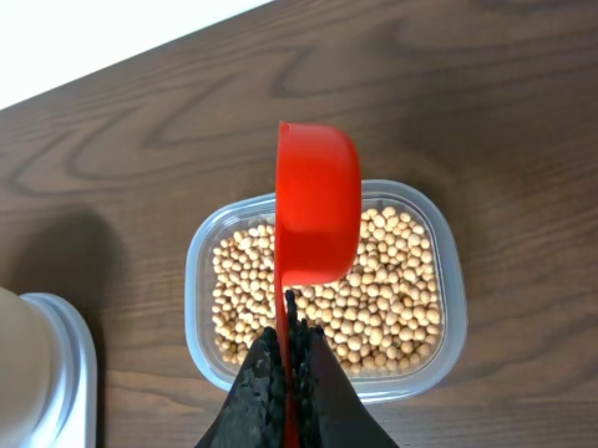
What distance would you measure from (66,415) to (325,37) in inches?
14.94

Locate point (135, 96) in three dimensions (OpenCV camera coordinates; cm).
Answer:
(-16.8, -13.1, 40.5)

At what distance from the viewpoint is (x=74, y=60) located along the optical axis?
16.39 inches

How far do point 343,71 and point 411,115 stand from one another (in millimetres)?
70

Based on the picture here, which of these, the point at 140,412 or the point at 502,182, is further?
the point at 140,412

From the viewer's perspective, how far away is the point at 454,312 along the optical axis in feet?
0.67

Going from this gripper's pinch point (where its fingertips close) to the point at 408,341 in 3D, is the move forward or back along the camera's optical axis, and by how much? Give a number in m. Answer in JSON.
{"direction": "forward", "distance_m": 0.127}

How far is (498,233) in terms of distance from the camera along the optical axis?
10.60 inches

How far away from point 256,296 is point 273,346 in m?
0.17

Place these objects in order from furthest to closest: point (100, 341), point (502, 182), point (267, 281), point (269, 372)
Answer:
point (100, 341) > point (502, 182) > point (267, 281) > point (269, 372)

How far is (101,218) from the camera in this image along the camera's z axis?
38.4 cm

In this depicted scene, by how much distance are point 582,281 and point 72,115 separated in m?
0.48

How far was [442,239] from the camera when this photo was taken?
0.693ft

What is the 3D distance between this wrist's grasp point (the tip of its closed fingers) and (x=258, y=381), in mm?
20

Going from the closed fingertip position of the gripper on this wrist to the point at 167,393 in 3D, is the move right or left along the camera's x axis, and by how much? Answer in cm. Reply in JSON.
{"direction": "left", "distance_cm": 10.1}

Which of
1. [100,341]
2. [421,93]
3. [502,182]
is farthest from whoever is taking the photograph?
[100,341]

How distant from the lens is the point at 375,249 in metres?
0.24

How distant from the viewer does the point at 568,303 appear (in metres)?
0.25

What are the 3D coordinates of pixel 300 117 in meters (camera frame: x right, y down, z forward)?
(0.001, -0.089, 0.337)

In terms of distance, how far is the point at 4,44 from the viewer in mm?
382

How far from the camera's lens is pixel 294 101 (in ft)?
1.12

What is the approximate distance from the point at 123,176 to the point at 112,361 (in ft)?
0.57

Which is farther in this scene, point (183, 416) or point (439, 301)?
point (183, 416)

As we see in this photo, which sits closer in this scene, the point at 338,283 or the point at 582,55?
the point at 338,283

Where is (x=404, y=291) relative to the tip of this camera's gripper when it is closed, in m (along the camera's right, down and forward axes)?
(0.063, 0.003, 0.132)

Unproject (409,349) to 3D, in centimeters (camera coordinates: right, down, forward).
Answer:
(5.9, 6.7, 22.0)

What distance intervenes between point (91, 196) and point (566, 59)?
414 mm
